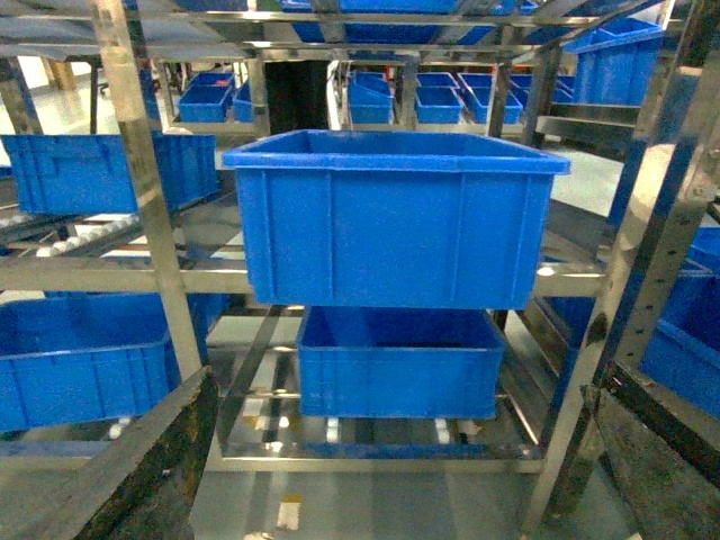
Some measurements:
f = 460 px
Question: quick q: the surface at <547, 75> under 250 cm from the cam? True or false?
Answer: True

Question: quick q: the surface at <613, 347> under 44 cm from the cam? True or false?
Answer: False

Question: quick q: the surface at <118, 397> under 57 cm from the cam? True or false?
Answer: False

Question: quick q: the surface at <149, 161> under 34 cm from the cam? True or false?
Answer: False

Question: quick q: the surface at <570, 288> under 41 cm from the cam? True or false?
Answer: False

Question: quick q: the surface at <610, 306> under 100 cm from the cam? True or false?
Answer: True

